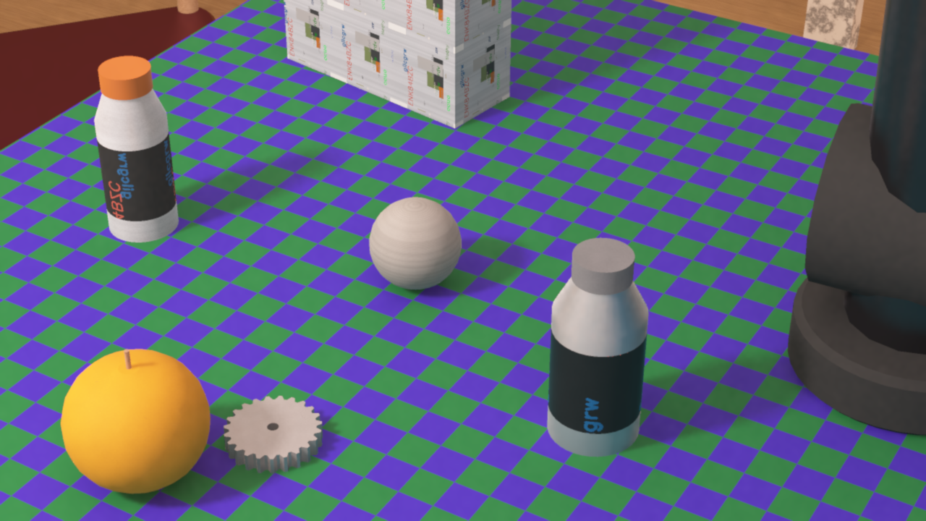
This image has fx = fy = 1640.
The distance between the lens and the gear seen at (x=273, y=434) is 83.0 cm.
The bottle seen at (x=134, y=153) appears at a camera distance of 95.8 cm.
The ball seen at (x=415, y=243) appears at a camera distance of 91.7 cm.
